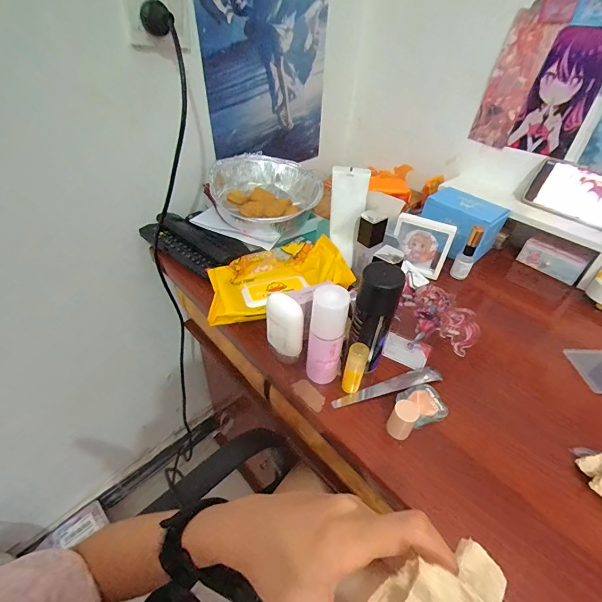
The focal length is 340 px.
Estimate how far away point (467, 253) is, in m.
0.538
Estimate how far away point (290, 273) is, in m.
0.473
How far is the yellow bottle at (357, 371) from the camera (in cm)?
38.6
